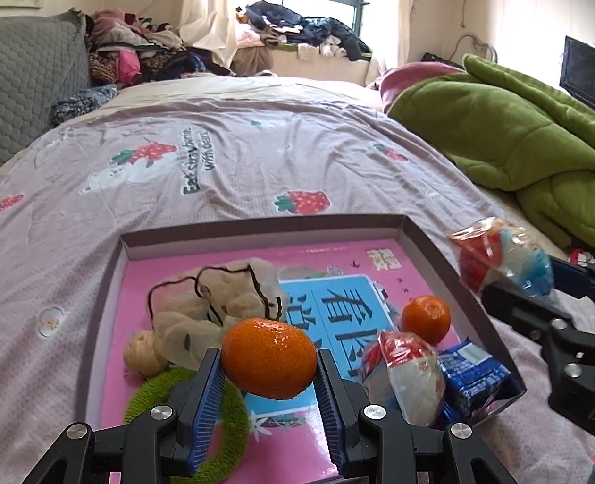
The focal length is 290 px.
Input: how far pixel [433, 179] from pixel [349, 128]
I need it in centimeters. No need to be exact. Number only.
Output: 21
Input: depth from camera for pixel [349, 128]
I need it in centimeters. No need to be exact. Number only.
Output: 60
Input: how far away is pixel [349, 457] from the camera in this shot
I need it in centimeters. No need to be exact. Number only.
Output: 6
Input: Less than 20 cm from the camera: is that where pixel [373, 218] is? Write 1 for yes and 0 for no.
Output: 0
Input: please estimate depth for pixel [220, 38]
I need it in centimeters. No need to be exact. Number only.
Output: 181
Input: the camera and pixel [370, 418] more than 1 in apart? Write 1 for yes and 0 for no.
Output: 1
